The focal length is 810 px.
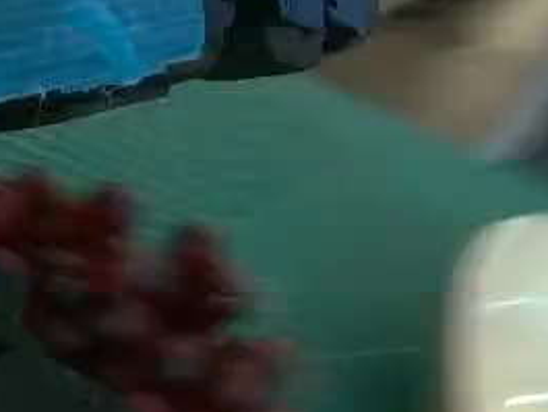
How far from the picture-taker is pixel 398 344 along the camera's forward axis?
1.091 ft

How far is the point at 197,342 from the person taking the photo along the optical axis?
228mm

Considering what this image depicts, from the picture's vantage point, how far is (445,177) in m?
0.462

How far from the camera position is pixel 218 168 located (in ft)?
1.227

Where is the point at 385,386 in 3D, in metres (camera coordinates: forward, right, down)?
(0.310, 0.042, 0.069)

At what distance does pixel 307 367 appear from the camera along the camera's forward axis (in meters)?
0.299

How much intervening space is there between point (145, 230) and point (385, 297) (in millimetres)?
108

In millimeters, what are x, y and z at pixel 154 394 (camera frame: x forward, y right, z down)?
(218, -33, 51)

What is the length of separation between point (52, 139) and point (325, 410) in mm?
160

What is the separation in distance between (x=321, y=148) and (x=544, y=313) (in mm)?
141

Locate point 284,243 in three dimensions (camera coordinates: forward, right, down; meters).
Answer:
(0.351, 0.004, 0.016)

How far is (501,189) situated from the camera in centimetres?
47.9

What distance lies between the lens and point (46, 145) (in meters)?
0.334

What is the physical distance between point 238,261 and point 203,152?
0.072 metres

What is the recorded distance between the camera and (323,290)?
33.8 cm

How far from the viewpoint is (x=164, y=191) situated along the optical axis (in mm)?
344
